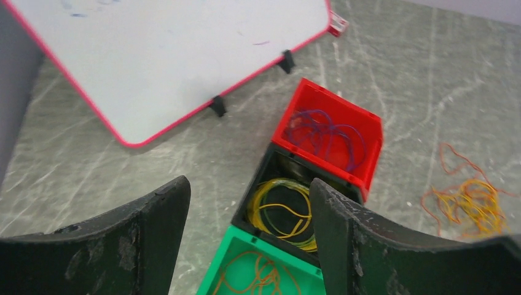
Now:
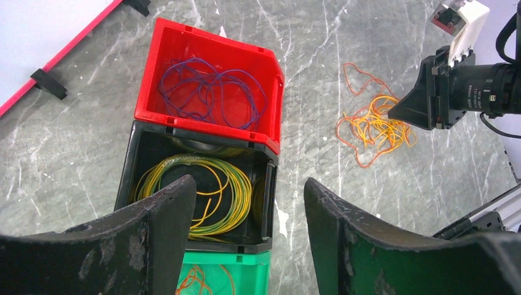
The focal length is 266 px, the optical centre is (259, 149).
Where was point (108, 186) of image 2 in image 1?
[229, 185]
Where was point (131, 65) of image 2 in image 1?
[268, 105]
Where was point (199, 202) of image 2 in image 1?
[290, 220]
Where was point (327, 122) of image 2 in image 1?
[414, 190]
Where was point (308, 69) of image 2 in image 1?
[405, 140]
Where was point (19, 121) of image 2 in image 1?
[191, 125]
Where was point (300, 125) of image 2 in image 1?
[388, 185]
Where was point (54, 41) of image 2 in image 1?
[231, 80]
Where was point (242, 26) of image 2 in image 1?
[356, 94]
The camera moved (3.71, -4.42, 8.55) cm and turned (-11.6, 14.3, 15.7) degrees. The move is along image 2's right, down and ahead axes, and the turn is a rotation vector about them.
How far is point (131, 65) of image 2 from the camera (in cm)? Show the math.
Match in image 1: (268, 105)
Lens distortion: small
With the camera's turn undone = (268, 105) rotated by (11.6, -14.3, -15.7) degrees = (179, 54)
Parallax in x = 179 - 131 = 48 px
Pixels from centre = 179 - 259 = -80 px
Depth = (focal length × move right - pixels from centre × move ahead) / parallax = (266 × 3.71 - (-80) × 8.55) / 48 = (986.86 - (-684)) / 48 = 1670.86 / 48 = 34.8 cm
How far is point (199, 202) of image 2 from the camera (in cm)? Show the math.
Match in image 1: (290, 220)
Lens distortion: small
With the camera's turn undone = (290, 220) rotated by (11.6, -14.3, -15.7) degrees = (234, 163)
Parallax in y = 163 - 202 = -39 px
Pixels from centre = 163 - 149 = 14 px
Depth = (focal length × move down - pixels from centre × move ahead) / parallax = (266 × (-4.42) - 14 × 8.55) / (-39) = (-1175.72 - 119.7) / (-39) = -1295.42 / (-39) = 33.2 cm
